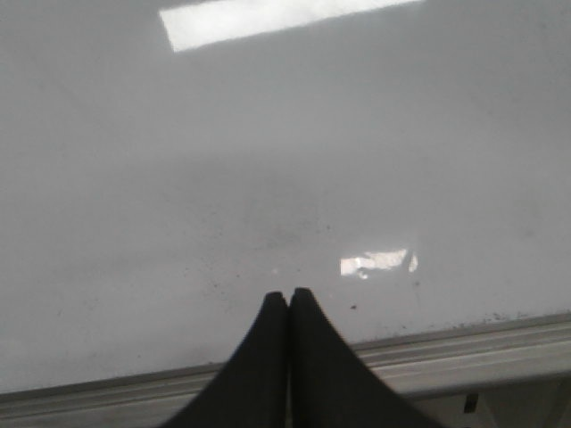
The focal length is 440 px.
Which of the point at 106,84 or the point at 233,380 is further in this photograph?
the point at 106,84

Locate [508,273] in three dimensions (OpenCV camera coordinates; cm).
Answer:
(7.8, 2.4, 15.6)

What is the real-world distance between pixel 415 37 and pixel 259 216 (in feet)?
0.289

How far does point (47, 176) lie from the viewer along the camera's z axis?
17.1cm

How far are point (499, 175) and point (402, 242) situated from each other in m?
0.042

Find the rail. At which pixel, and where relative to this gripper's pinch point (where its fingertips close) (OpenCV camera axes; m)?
[464, 352], offset (0.058, 0.018, 0.030)

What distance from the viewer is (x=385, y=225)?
162 millimetres

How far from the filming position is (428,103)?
16.1 centimetres

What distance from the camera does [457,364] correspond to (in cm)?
14.7

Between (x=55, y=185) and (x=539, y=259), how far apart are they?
0.181 metres

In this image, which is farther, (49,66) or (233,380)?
(49,66)

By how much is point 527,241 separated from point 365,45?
0.092 m

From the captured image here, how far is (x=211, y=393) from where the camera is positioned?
70 millimetres

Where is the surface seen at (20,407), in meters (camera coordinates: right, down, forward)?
(-0.100, 0.076, 0.164)

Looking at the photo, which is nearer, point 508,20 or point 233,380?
point 233,380

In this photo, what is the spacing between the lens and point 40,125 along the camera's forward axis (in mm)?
171

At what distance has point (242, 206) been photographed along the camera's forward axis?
0.551 feet

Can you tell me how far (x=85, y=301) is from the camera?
0.172 metres
